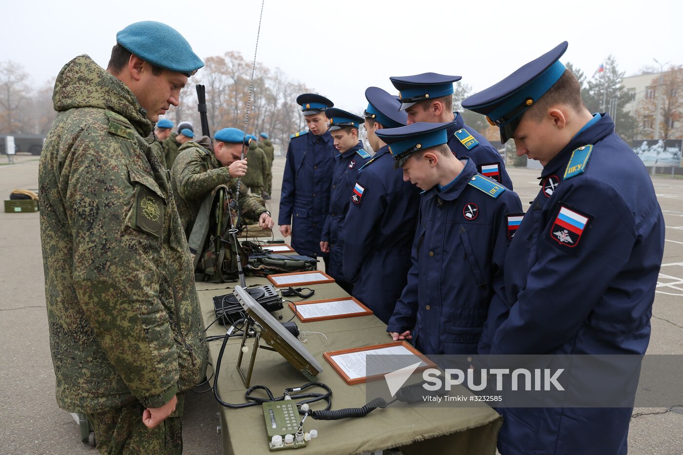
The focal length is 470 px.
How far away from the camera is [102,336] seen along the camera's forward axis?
1312mm

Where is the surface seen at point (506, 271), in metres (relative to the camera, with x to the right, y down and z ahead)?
(0.63, 0.17, 1.80)

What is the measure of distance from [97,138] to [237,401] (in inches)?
42.1

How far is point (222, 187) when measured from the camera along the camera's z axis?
11.8 ft

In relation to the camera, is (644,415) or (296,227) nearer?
(644,415)

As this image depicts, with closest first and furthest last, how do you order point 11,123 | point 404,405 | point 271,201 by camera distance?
point 404,405 < point 271,201 < point 11,123

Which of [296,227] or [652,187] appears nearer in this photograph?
[652,187]

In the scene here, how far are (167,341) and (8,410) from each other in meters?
2.51

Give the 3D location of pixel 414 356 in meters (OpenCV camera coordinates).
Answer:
(0.33, 0.58, 2.13)

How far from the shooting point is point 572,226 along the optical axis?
143 cm

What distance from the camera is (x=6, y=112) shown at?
65750 millimetres

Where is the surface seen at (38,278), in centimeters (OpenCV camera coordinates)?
(-380, 64, 591)

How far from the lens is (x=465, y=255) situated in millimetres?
2135

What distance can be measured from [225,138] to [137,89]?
2380mm

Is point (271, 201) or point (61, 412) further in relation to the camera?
point (271, 201)

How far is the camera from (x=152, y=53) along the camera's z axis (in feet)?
4.65

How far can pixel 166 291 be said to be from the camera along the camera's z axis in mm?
1474

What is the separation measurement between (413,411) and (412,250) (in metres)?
0.95

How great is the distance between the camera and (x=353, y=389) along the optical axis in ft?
6.18

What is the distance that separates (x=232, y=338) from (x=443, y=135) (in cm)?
144

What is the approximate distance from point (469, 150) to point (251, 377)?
193cm

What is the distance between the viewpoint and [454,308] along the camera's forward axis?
2158 mm

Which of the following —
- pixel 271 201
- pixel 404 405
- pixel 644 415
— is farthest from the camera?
pixel 271 201
